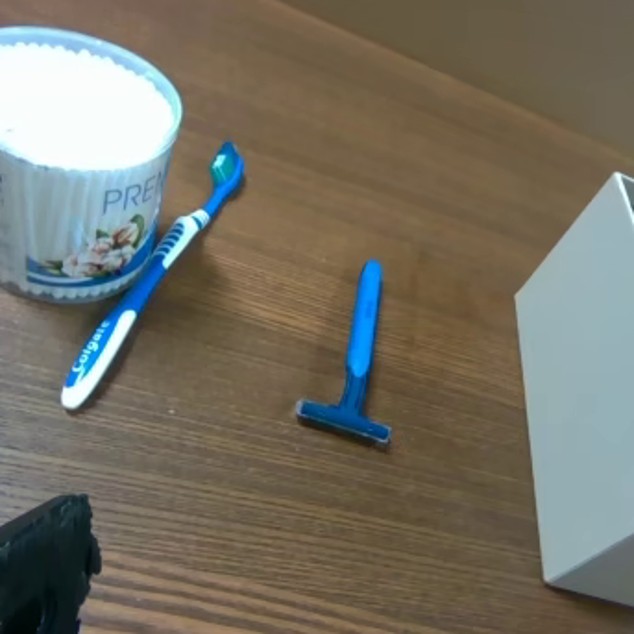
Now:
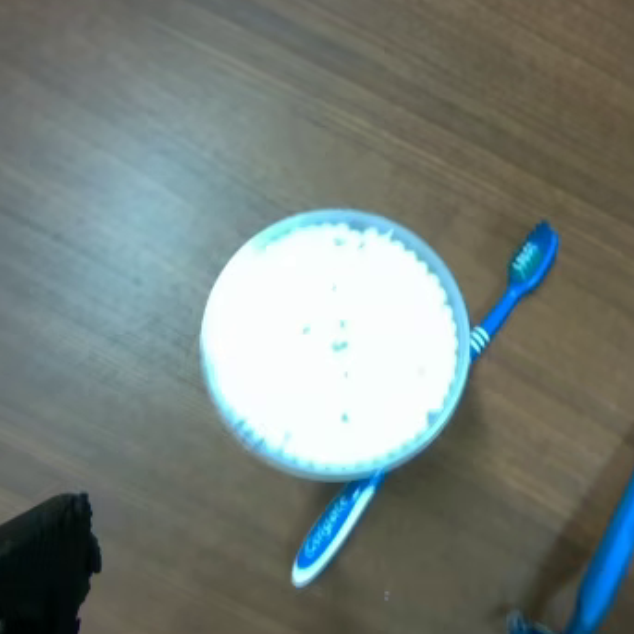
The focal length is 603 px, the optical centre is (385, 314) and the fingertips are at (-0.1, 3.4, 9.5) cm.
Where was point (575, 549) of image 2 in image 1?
[333, 353]
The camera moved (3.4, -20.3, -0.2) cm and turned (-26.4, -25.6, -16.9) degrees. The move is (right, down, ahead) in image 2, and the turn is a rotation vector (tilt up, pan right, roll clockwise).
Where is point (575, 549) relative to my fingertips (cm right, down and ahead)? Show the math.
In image 1: (333, 353)
Lens distortion: small
Corrected for the turn = (333, 353) rotated by (26.4, 25.6, 16.9) degrees = (657, 79)
Disparity in y = 79 - 549 = -470 px
Pixels from centre = 79 - 314 = -235 px
Depth = (focal length · move down - pixels from centre · move ahead) / disparity = (603 · (-20.3) - (-235) · (-0.2)) / (-470) = (-12240.9 - 47) / (-470) = -12287.9 / (-470) = 26.1 cm
Right of the camera = (x - centre x) · depth / focal length = (575 - 385) · 26.1 / 603 = 8.2 cm
Down from the camera = (y - centre y) · depth / focal length = (549 - 314) · 26.1 / 603 = 10.2 cm
From the fingertips = (right, down, depth) - fingertips = (8.2, 10.2, 26.1) - (-0.1, 3.4, 9.5) = (8.3, 6.8, 16.6) cm
Is that point where the fingertips would close? no
